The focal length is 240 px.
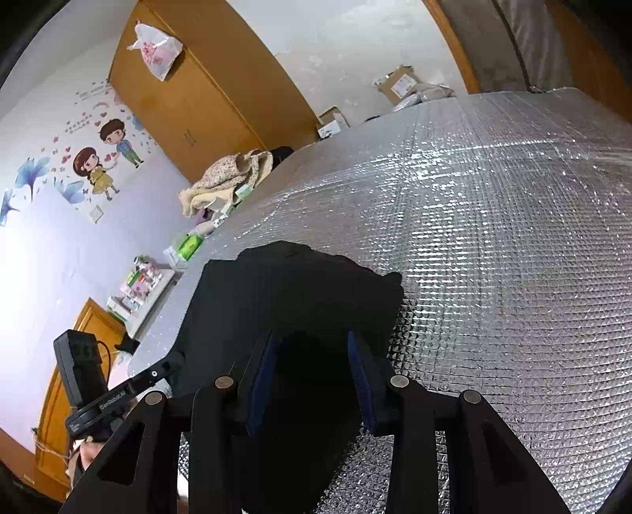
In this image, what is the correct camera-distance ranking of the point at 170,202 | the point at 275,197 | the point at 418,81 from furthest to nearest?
the point at 170,202 > the point at 418,81 > the point at 275,197

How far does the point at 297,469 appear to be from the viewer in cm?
10.9

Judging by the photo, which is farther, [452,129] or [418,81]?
[418,81]

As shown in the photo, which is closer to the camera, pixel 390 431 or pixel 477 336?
pixel 390 431

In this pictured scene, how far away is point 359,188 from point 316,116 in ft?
4.569

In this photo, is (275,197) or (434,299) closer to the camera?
(434,299)

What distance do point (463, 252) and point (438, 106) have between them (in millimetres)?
426

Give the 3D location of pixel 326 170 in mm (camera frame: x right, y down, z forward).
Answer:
(21, -175, 399)

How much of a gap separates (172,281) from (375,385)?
1.223m

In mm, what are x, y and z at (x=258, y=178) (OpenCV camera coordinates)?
(-224, -373, 916)

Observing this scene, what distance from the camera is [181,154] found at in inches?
51.05

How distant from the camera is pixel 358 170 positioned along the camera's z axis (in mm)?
335

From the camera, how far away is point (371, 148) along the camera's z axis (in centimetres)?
37.1

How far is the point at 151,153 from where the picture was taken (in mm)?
1285

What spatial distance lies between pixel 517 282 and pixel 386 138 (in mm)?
354

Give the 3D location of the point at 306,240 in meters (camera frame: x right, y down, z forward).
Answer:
(-0.010, -0.036, 0.281)

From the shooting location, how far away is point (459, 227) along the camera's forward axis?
168 millimetres

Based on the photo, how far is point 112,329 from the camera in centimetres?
98.5

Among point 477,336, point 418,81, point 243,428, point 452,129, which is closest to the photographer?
point 243,428

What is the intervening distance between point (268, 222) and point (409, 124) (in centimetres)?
31.7

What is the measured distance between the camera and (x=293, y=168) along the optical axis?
0.529 metres

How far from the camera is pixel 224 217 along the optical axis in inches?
34.46

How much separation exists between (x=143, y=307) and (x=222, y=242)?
3.030ft
